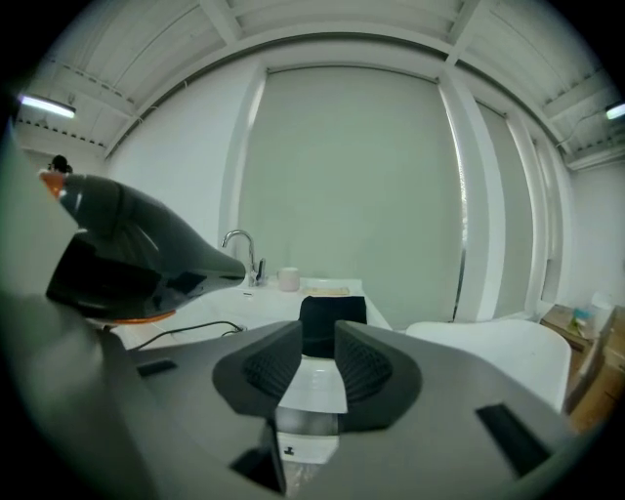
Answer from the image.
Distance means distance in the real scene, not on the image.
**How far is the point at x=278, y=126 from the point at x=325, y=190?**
Close to 59.6 cm.

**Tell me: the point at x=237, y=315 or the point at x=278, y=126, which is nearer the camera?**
The point at x=237, y=315 is closer.

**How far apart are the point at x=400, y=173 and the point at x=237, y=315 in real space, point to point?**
approx 117.0 cm

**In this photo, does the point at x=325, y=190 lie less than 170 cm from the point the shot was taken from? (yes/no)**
Yes

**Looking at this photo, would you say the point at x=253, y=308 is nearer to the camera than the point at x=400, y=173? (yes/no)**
Yes

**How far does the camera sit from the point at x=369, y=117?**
Close to 76.6 cm.

